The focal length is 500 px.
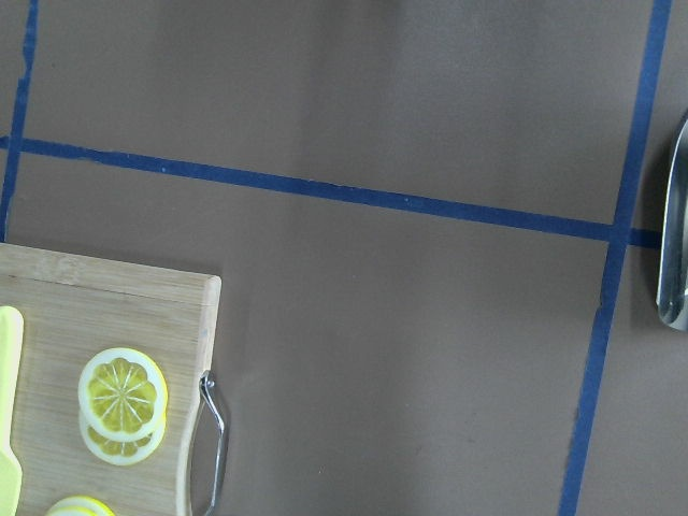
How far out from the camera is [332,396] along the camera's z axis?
0.318m

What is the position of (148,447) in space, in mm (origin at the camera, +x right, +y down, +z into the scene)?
(-124, 121, 314)

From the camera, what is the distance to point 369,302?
12.34 inches

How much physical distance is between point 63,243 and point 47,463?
146 mm

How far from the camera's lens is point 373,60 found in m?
0.310

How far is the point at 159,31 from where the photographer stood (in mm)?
330

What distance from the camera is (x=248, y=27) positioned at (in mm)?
321

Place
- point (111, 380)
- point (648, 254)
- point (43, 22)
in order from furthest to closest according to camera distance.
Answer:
1. point (43, 22)
2. point (111, 380)
3. point (648, 254)

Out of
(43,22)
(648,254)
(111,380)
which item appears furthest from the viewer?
(43,22)

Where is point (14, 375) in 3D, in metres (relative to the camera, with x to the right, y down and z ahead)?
(-0.217, 0.078, 0.325)

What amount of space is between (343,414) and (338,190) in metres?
0.142

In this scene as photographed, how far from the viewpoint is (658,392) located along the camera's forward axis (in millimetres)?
290

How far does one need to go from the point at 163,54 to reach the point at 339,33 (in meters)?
0.118

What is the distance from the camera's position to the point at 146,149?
13.08 inches

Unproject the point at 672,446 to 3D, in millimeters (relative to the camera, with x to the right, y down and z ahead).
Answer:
(192, 112, 290)

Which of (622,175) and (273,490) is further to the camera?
(273,490)

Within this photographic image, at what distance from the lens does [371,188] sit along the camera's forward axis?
31.2cm

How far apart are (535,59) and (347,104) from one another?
11.5 cm

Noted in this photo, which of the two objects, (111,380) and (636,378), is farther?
(111,380)

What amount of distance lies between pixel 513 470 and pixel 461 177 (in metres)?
0.181

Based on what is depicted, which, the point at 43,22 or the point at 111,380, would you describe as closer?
the point at 111,380

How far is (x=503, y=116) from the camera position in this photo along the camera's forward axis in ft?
0.983

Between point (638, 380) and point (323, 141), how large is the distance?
0.238 metres
